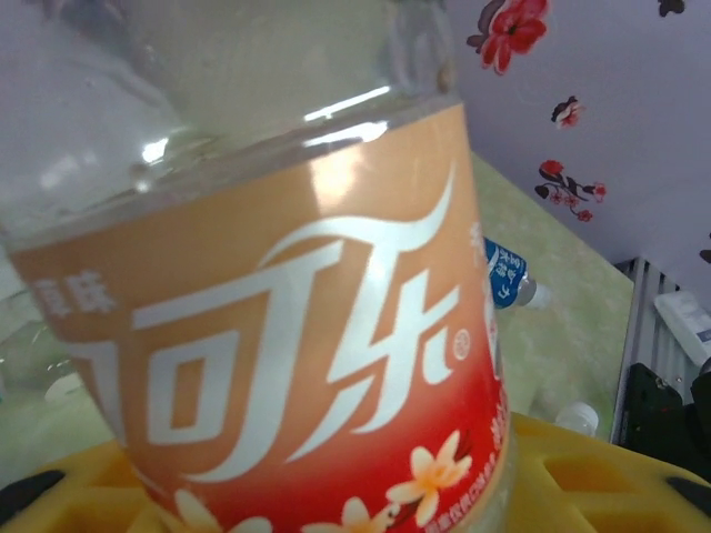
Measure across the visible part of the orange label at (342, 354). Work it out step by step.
Actual span ≈ 5.5 cm
Endpoints: (114, 430), (491, 305)
Apparent span = √((491 − 114)² + (430 − 305)²) = 397 px
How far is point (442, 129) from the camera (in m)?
0.057
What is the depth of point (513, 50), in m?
0.599
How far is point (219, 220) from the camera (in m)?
0.046
